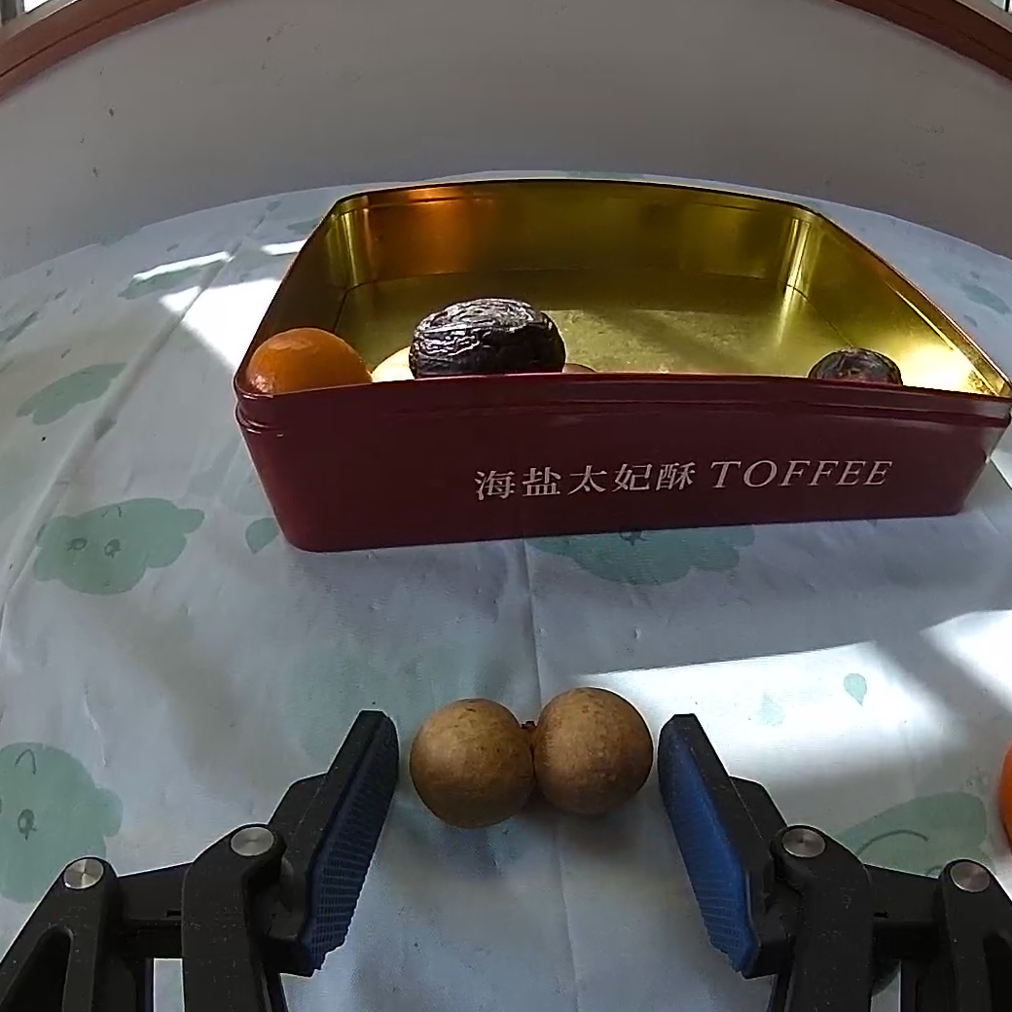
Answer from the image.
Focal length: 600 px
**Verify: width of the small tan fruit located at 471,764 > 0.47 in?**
Yep

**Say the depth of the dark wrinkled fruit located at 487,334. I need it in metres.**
0.126 m

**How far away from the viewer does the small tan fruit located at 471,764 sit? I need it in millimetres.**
103 mm

